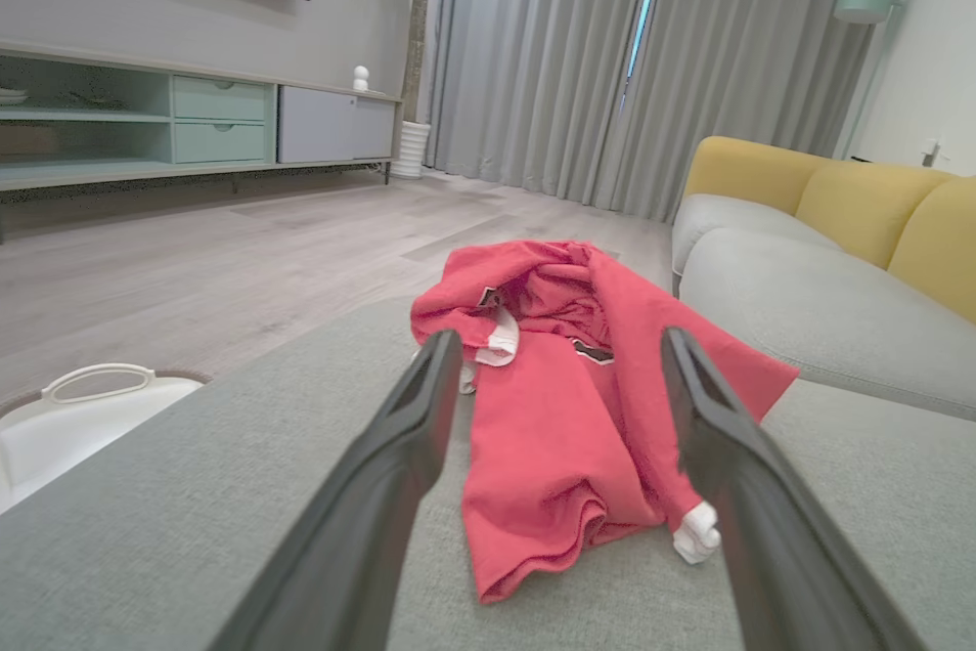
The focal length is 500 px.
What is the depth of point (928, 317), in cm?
89.0
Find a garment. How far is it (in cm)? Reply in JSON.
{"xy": [568, 396], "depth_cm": 26.4}
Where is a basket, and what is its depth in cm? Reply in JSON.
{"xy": [78, 415], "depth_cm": 60.7}
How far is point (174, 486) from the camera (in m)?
0.222
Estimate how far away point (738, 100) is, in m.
3.369
